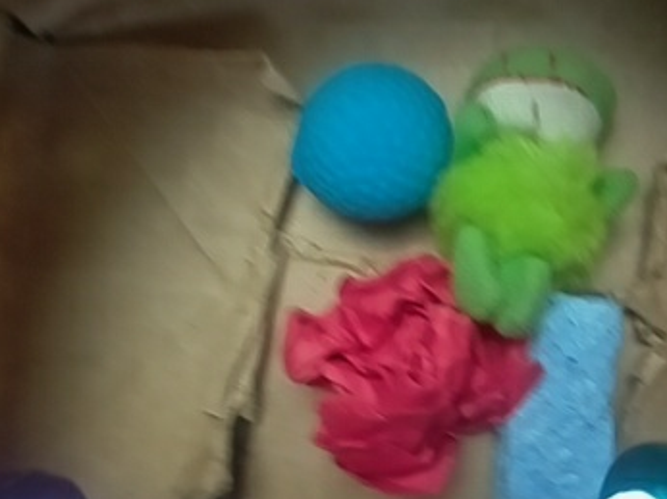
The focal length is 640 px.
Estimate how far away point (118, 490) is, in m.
0.195
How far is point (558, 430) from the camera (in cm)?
15.5
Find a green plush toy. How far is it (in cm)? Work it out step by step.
Position in the image: (529, 201)
Edges: (456, 146), (608, 232)
Apparent span = √((608 - 456)² + (232 - 146)²) = 175 px
Physical span ≈ 4.1 cm
Distance = focal length × physical span / apparent span = 640 × 4.1 / 175 = 15.0 cm
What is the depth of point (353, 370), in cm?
15.6
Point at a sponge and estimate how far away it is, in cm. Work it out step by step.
Position in the image: (560, 440)
Edges: (521, 406), (613, 435)
Apparent span = √((613 - 521)² + (435 - 406)²) = 96 px
Physical span ≈ 2.4 cm
Distance = focal length × physical span / apparent span = 640 × 2.4 / 96 = 16.0 cm
